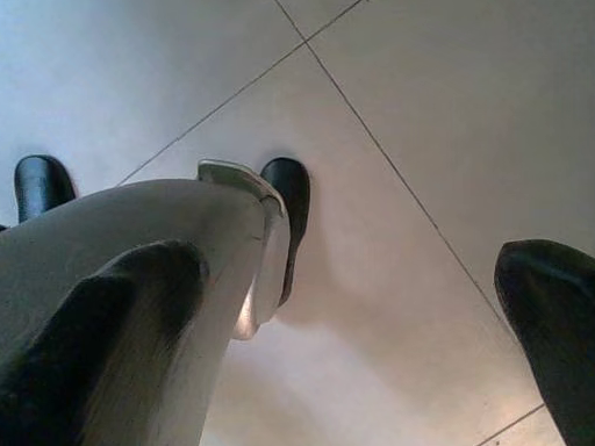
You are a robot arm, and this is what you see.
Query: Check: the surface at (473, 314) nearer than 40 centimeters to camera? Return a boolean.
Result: False
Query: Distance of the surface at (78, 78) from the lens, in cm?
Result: 59.7 centimeters.
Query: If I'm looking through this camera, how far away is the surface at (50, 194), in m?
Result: 0.590 meters.
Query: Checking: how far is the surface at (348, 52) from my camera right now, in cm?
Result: 56.2 centimeters.
